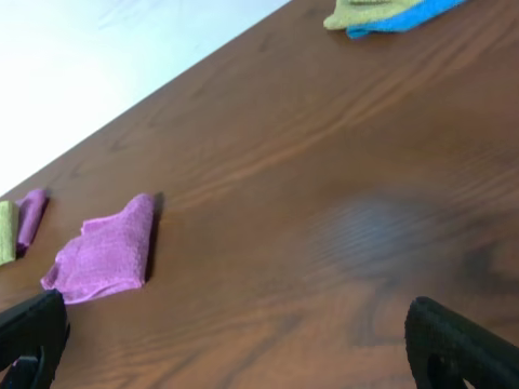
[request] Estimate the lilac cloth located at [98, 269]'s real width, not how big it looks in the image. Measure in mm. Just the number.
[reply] 153
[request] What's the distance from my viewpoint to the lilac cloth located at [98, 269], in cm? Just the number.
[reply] 43.2
